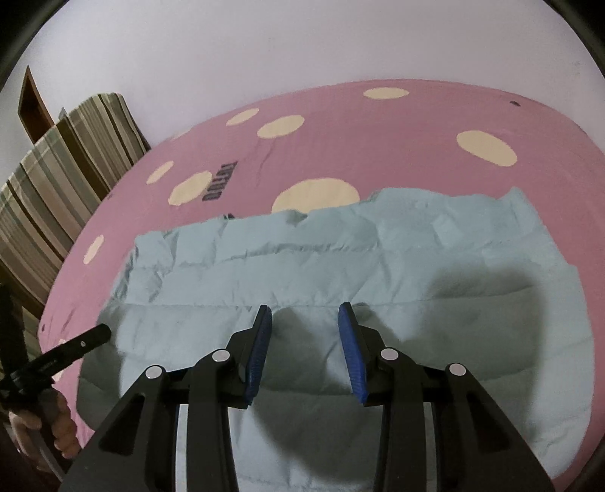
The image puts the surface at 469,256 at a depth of 142 mm.
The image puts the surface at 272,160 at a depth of 350 mm.
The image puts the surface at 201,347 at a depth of 148 mm.
